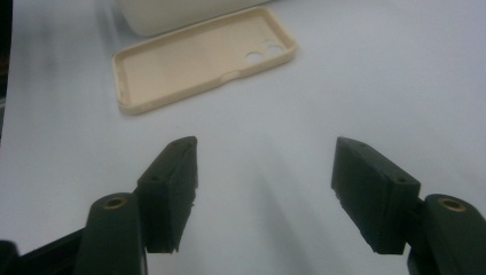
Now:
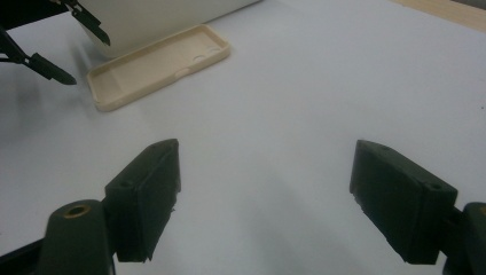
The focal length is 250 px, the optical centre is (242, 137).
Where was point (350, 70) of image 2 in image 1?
[463, 113]
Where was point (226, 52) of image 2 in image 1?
[291, 54]
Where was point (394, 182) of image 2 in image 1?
on the gripper
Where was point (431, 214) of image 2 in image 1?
on the gripper
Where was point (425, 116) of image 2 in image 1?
out of view
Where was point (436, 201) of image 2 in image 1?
on the gripper
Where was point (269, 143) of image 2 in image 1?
[340, 212]
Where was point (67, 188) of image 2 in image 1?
[76, 220]
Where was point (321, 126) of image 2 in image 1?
hidden
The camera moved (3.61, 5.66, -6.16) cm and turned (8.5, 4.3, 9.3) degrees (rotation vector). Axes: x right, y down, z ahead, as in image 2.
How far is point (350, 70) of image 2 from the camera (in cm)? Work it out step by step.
Same point in image 1: (463, 113)
Lens distortion: small
With the camera's turn undone = (463, 113) rotated by (-8.5, -4.3, -9.3) degrees = (426, 119)
Parallax in x = 426 - 350 = 76 px
Pixels from centre = 426 - 242 = 184 px
Depth = (focal length * move right - pixels from centre * move ahead) / parallax = (250 * 3.61 - 184 * (-6.16)) / 76 = (902.5 - (-1133.44)) / 76 = 2035.94 / 76 = 26.8 cm
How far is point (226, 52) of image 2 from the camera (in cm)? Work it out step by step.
Same point in image 1: (291, 54)
Lens distortion: small
With the camera's turn undone = (291, 54) rotated by (-8.5, -4.3, -9.3) degrees = (260, 89)
Parallax in y = 89 - 52 = 37 px
Pixels from centre = 89 - 137 = -48 px
Depth = (focal length * move down - pixels from centre * move ahead) / parallax = (250 * 5.66 - (-48) * (-6.16)) / 37 = (1415 - 295.68) / 37 = 1119.32 / 37 = 30.3 cm
